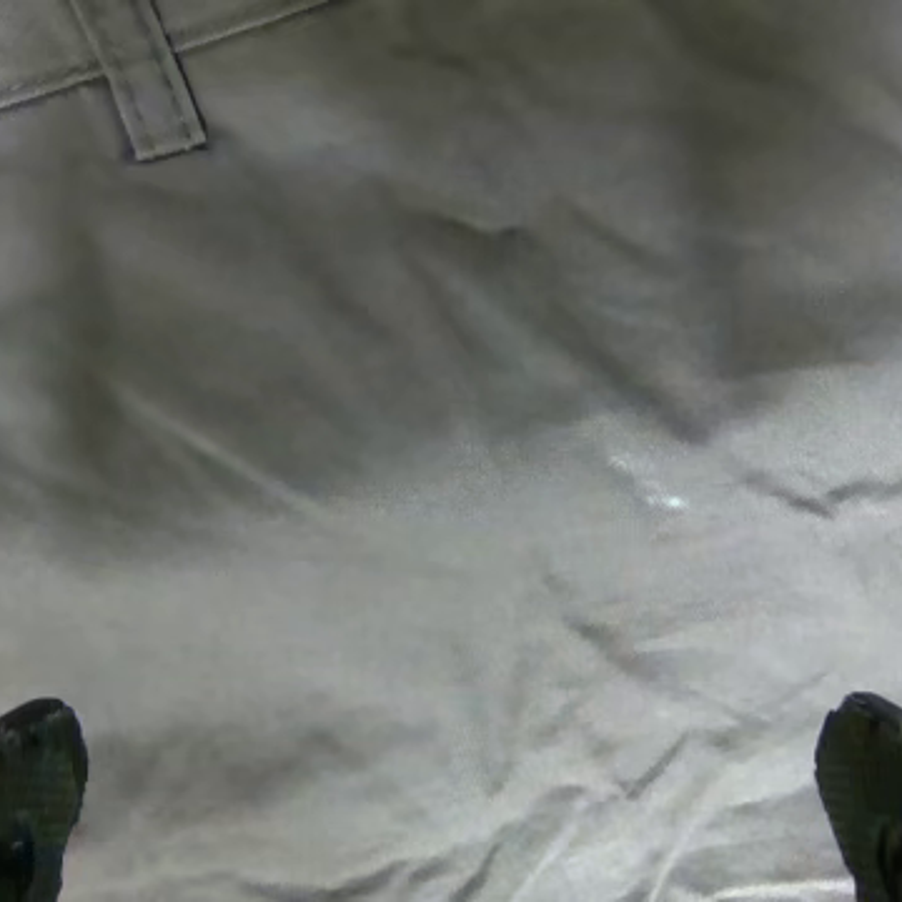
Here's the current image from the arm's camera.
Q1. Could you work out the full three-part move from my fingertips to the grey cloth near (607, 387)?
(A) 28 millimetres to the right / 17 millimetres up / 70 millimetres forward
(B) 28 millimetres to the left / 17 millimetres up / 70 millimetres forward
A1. A

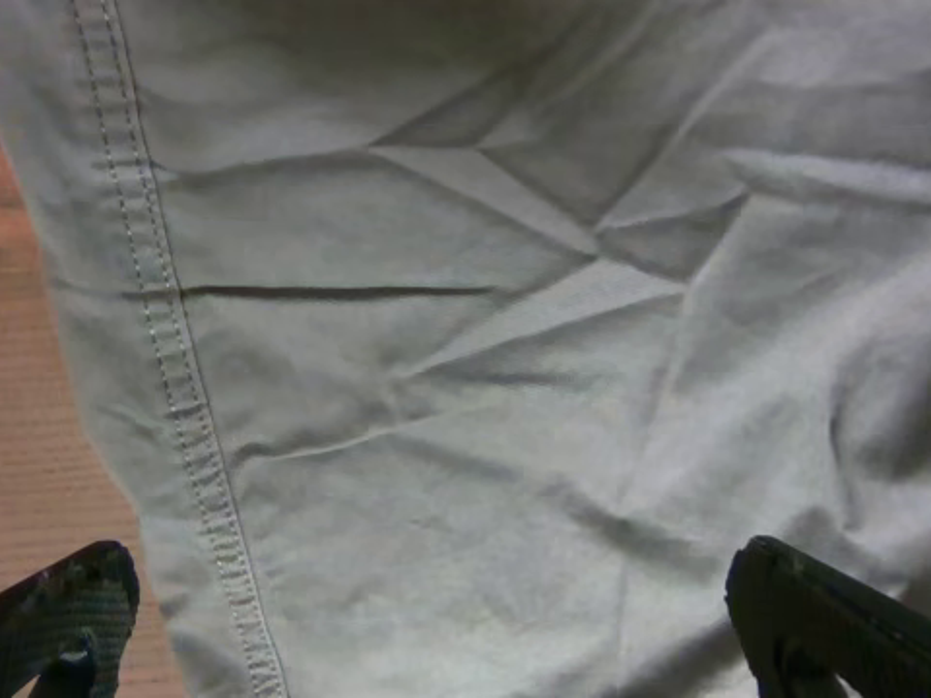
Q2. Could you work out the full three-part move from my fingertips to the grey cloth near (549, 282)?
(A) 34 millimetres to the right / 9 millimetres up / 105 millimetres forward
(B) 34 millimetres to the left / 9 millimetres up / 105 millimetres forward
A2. A

